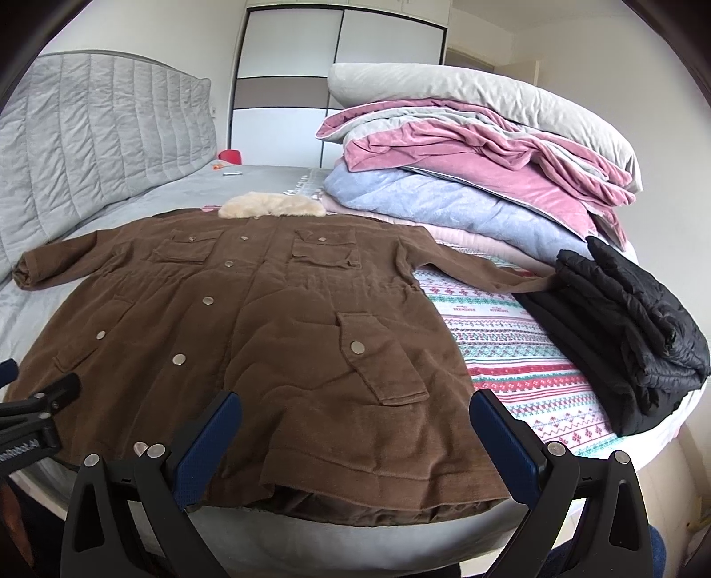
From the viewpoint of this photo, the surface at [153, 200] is 25.6 inches away.
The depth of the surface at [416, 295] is 16.4 inches.
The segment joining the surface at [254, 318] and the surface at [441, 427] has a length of 9.2 inches.
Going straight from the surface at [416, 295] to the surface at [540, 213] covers 17.7 inches.
